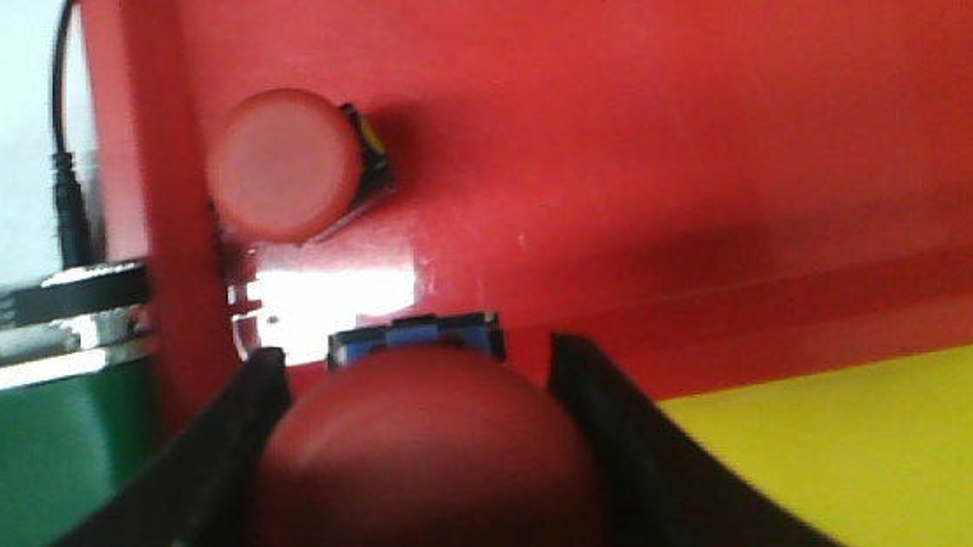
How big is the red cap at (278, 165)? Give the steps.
Real span: about 3.8 cm
Edges: (209, 165), (362, 165)
Span in the image = 362 - 209 = 153 px
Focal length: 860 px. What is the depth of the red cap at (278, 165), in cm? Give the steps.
Depth = focal length * real span / span in the image = 860 * 3.8 / 153 = 21.4 cm
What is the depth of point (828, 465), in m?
0.27
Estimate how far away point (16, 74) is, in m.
0.30
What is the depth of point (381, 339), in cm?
11.0
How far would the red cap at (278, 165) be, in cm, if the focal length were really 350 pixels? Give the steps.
Depth = focal length * real span / span in the image = 350 * 3.8 / 153 = 8.7 cm
